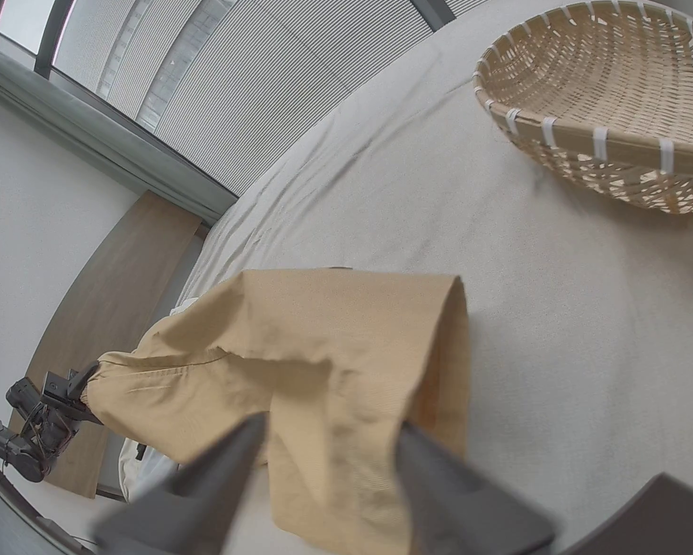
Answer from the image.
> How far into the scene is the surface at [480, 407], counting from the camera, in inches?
5.2 inches
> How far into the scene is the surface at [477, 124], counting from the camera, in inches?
10.5 inches
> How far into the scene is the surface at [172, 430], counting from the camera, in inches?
7.8 inches
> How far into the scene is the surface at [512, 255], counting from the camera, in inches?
6.6 inches
